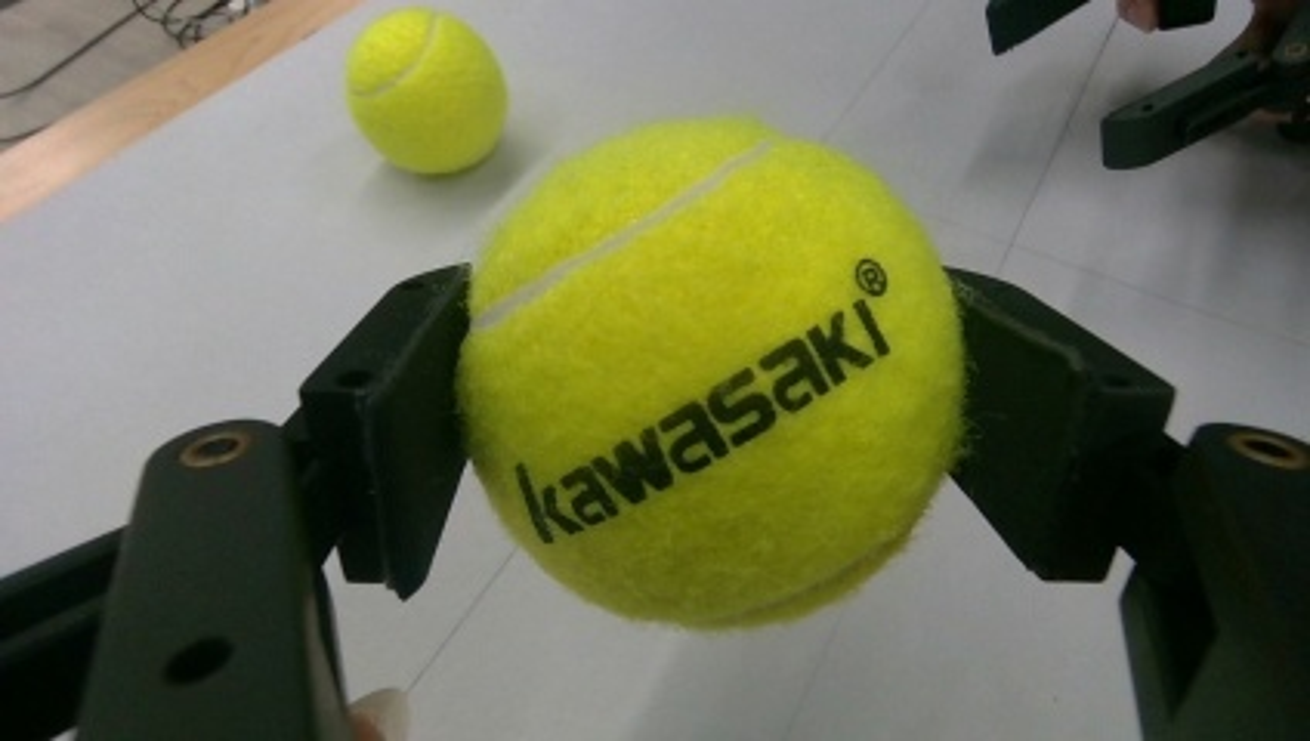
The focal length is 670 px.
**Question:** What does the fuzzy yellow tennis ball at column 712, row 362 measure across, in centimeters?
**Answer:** Approximately 5.3 centimeters.

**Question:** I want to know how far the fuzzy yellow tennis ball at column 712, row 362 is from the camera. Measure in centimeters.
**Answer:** Approximately 5.7 centimeters.

